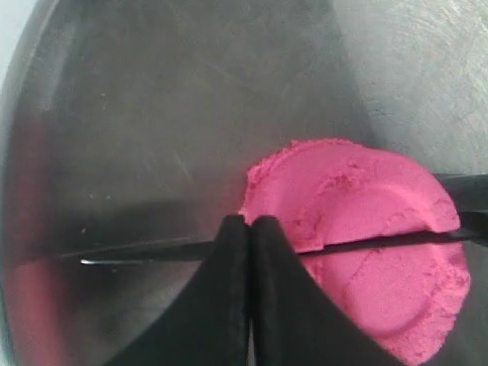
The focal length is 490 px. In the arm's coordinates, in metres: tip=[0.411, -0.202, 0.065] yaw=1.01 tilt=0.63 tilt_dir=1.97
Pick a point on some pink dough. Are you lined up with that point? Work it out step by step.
Pink dough: pixel (372, 282)
Spot straight below the gripper: (207, 239)
Error right in the picture ≈ 0.038 m
Error up in the picture ≈ -0.010 m
Picture right, in the arm's axes = (cos(yaw), sin(yaw)) = (cos(1.01), sin(1.01)) = (0.532, 0.847)
Picture up, in the arm's axes = (-sin(yaw), cos(yaw)) = (-0.847, 0.532)
Move = error right × picture right + error up × picture up = 0.038 × (0.532, 0.847) + (-0.010) × (-0.847, 0.532) = (0.029, 0.027) m
New position = tip + move = (0.411, -0.202) + (0.029, 0.027) = (0.440, -0.175) m
Distance to move = √(0.029² + 0.027²) = 0.040 m
Lined up (within 0.02 m)? 0.040 ≥ 0.02, so no
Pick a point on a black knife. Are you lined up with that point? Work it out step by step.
Black knife: pixel (146, 251)
Spot straight below the gripper: (207, 239)
Error right in the picture ≈ -0.018 m
Error up in the picture ≈ -0.003 m
Picture right, in the arm's axes = (cos(yaw), sin(yaw)) = (cos(1.01), sin(1.01)) = (0.532, 0.847)
Picture up, in the arm's axes = (-sin(yaw), cos(yaw)) = (-0.847, 0.532)
Move = error right × picture right + error up × picture up = -0.018 × (0.532, 0.847) + (-0.003) × (-0.847, 0.532) = (-0.007, -0.017) m
New position = tip + move = (0.411, -0.202) + (-0.007, -0.017) = (0.404, -0.219) m
Distance to move = √((-0.007)² + (-0.017)²) = 0.018 m
Lined up (within 0.02 m)? 0.018 < 0.02, so yes
